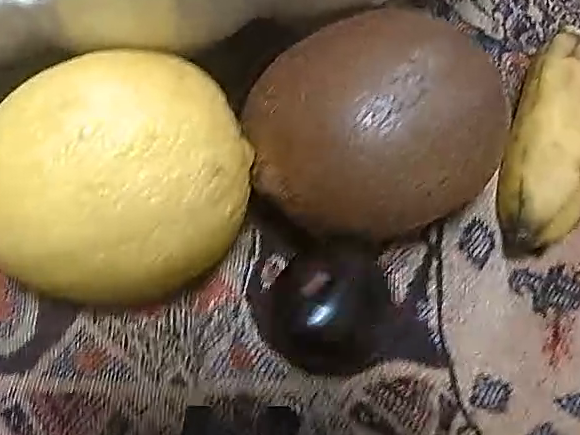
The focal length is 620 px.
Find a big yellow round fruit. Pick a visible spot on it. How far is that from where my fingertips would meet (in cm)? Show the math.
Where the fingertips would meet: at (233, 428), depth ~ 13.1 cm
Big yellow round fruit: at (106, 182), depth ~ 10.8 cm
Forward = object depth - fingertip depth = 10.8 - 13.1 = -2.3 cm
Right of the fingertips ~ -2.3 cm
Down from the fingertips ~ -5.0 cm
Total distance = sqrt(forward**2 + right**2 + down**2) = sqrt((-2.3)**2 + (-2.3)**2 + (-5.0)**2) = 6.0 cm
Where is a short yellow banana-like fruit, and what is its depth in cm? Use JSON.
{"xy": [556, 146], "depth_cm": 14.2}
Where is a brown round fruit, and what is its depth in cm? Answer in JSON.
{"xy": [379, 123], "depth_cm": 12.2}
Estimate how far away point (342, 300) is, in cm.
12.7
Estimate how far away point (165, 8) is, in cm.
11.5
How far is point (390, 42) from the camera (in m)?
0.13
